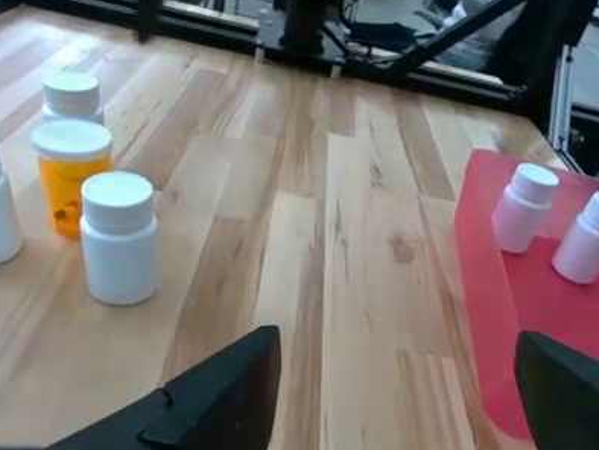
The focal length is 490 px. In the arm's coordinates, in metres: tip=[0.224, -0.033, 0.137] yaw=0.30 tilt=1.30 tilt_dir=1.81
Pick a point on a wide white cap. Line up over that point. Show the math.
Wide white cap: pixel (72, 139)
Where the gripper would land: below the picture
Error right in the picture ≈ -0.177 m
Error up in the picture ≈ 0.213 m
Picture right, in the arm's axes = (cos(yaw), sin(yaw)) = (cos(0.30), sin(0.30)) = (0.955, 0.296)
Picture up, in the arm's axes = (-sin(yaw), cos(yaw)) = (-0.296, 0.955)
Move = error right × picture right + error up × picture up = -0.177 × (0.955, 0.296) + 0.213 × (-0.296, 0.955) = (-0.232, 0.151) m
New position = tip + move = (0.224, -0.033) + (-0.232, 0.151) = (-0.008, 0.118) m
Distance to move = √((-0.232)² + 0.151²) = 0.277 m
Lined up before moving (within 0.02 m)? 0.277 ≥ 0.02, so no
